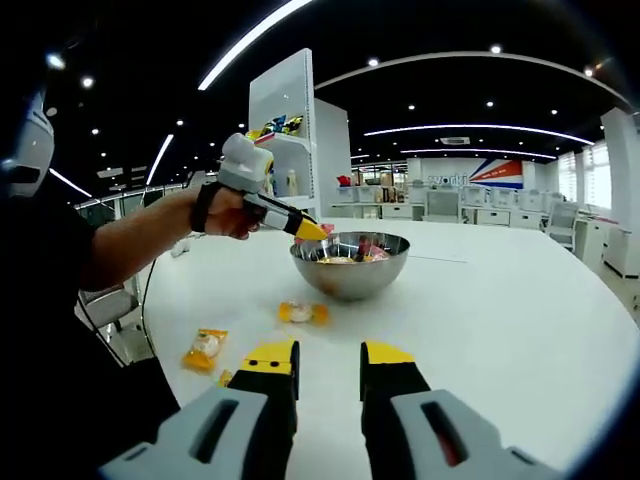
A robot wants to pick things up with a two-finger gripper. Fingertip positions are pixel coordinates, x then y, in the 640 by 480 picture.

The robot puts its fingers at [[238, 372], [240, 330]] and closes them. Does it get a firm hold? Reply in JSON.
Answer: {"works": false, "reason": "misses"}

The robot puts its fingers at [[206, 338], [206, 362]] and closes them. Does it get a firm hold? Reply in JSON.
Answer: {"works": false, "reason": "too_narrow"}

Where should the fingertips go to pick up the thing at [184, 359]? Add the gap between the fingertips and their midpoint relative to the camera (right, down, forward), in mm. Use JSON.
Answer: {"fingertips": [[185, 346], [230, 352]], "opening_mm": 72, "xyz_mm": [-157, 139, 211]}

